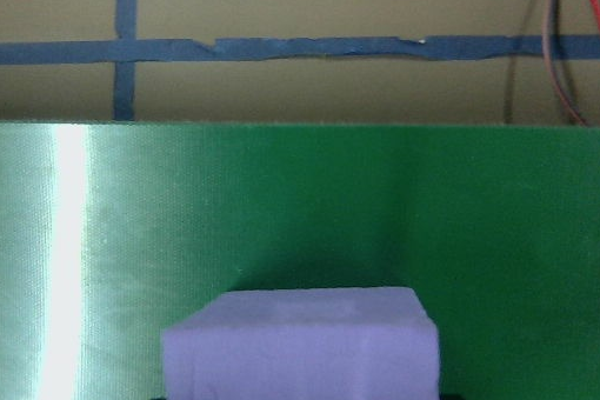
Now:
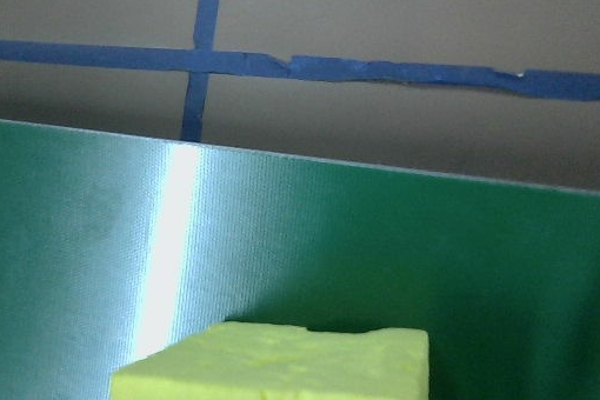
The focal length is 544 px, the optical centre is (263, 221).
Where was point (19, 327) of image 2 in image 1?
out of view
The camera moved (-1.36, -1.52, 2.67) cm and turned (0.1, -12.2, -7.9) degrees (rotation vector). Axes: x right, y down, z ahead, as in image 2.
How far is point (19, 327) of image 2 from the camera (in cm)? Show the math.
In image 1: out of view, so can't triangulate
Estimated depth ≈ 19.2 cm
